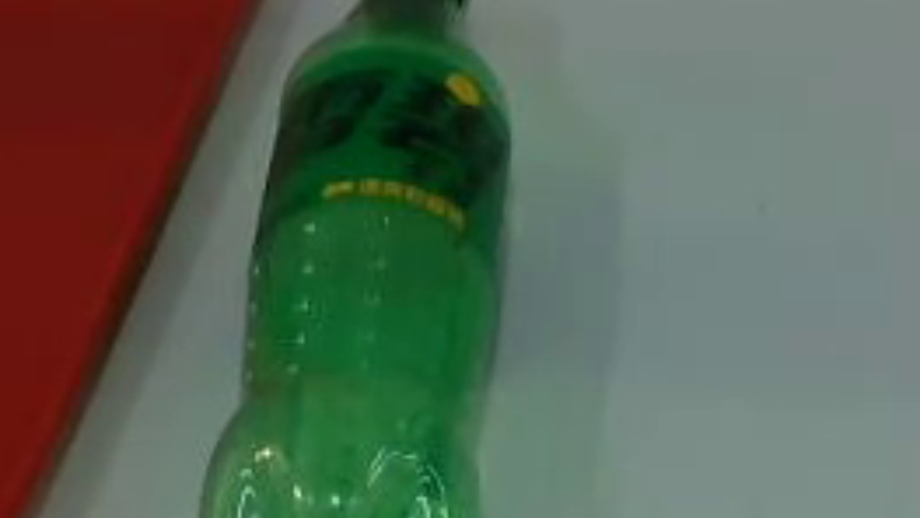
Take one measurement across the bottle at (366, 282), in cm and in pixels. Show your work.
Physical size ~ 6.0 cm
Edge pixels: (252, 273), (499, 294)
Size in the image = sqrt((499 - 252)**2 + (294 - 273)**2) = 248 px
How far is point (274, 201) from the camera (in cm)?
52.6
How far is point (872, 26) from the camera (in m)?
0.64
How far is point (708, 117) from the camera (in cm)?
61.5
